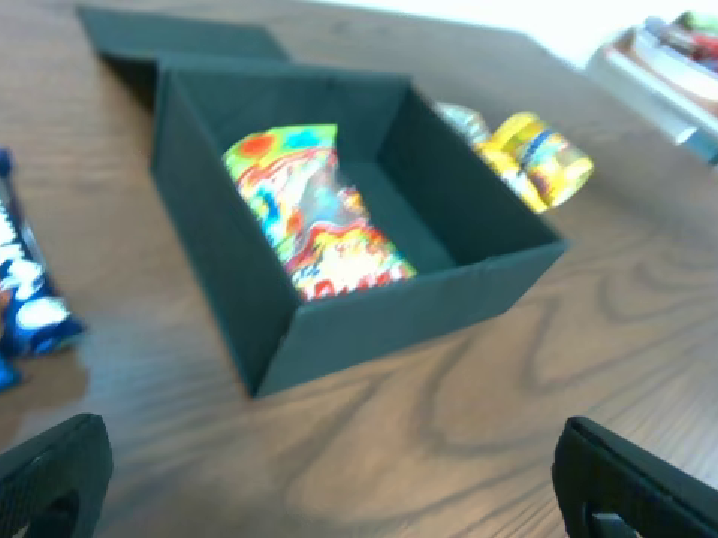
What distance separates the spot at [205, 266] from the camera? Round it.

Roughly 27 cm.

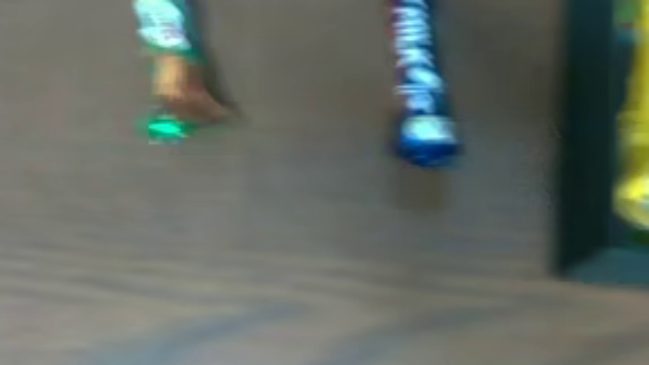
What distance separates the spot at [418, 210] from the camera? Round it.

Roughly 35 cm.

